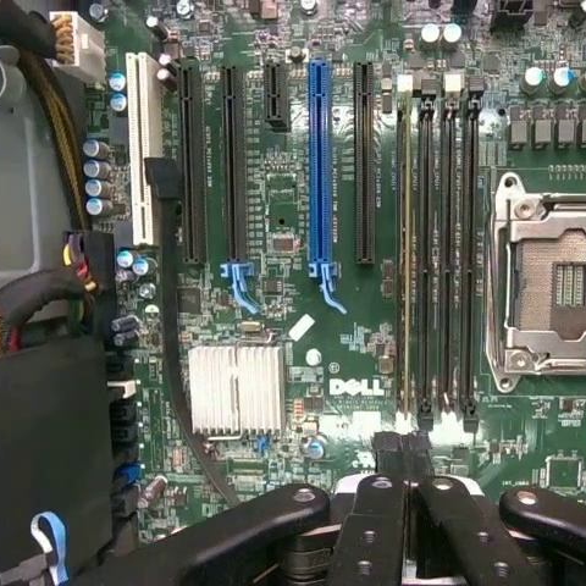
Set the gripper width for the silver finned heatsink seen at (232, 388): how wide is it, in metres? around 0.046 m
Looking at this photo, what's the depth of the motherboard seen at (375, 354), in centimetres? around 23.6 cm
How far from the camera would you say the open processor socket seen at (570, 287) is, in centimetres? around 22.5 cm
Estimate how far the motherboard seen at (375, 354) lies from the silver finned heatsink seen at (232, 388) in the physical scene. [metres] around 0.072 m
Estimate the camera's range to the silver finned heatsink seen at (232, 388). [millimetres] around 234 mm
